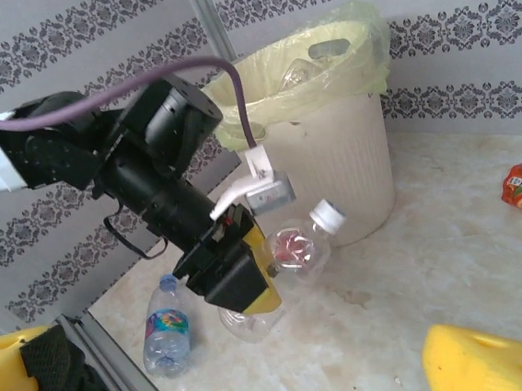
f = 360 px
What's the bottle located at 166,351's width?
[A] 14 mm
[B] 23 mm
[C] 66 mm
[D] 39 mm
C
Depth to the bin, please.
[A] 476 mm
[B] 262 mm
A
